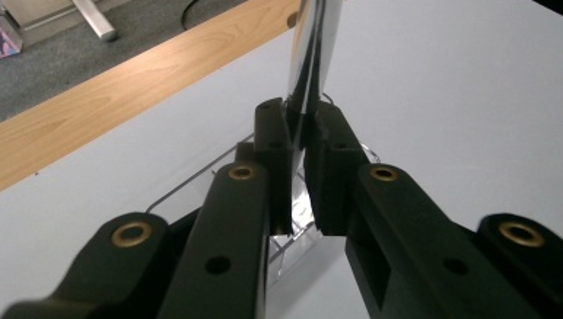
Check whether the distance from the camera to pixel <242, 102> exceeds 20in. Return JSON.
Answer: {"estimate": false}
Pixel <350, 182> closer than pixel <393, 235>? Return JSON.
Answer: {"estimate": false}
Guess how far pixel <288, 45> is from the lens. Report lengths in inches. Return JSON.
Answer: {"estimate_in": 14.4}
Between pixel <466, 174> and pixel <311, 44>, which is nearer the lens? Return JSON.
Answer: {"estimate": "pixel <311, 44>"}
How far off is pixel <184, 13> from whoever took this picture in inches? Return JSON.
Answer: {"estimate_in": 56.1}
